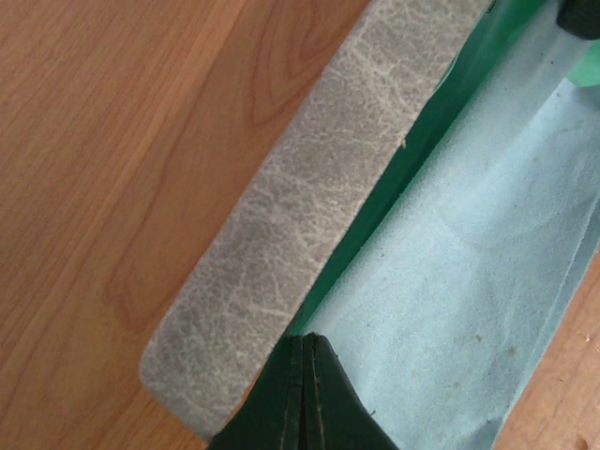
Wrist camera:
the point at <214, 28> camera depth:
0.16 m
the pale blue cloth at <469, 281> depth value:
0.12 m
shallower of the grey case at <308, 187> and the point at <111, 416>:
the grey case at <308, 187>
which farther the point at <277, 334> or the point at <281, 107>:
the point at <281, 107>
